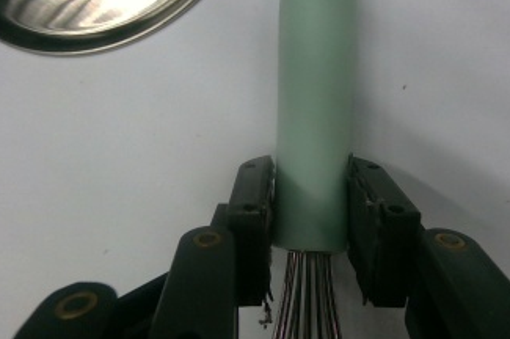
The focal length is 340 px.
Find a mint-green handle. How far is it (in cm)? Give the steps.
Pixel: (317, 10)
Edges: (278, 115), (350, 117)
Size in pixels = sqrt((350 - 278)^2 + (117 - 115)^2) = 72 px
True size ≈ 1.9 cm
Distance = focal length * true size / size in pixels = 340 * 1.9 / 72 = 9.0 cm
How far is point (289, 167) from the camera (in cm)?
9.2
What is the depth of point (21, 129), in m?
0.136
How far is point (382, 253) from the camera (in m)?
0.073
